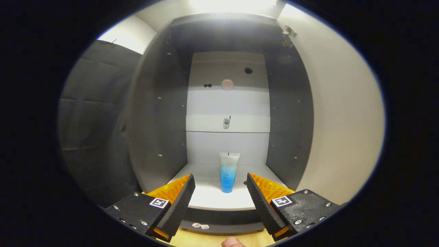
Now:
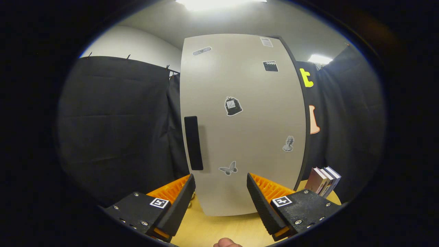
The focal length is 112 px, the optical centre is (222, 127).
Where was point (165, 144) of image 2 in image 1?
[126, 142]
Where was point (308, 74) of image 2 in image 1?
hidden
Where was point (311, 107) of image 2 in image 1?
hidden
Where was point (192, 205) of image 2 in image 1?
hidden
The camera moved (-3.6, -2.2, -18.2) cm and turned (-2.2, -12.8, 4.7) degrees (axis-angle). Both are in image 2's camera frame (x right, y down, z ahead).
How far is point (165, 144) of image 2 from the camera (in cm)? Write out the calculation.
In image 1: (126, 142)
Lens distortion: too large to triangulate
Depth ~ 98.1 cm
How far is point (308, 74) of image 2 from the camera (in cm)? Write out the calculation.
In image 1: hidden, so can't triangulate
Depth ~ 79.6 cm
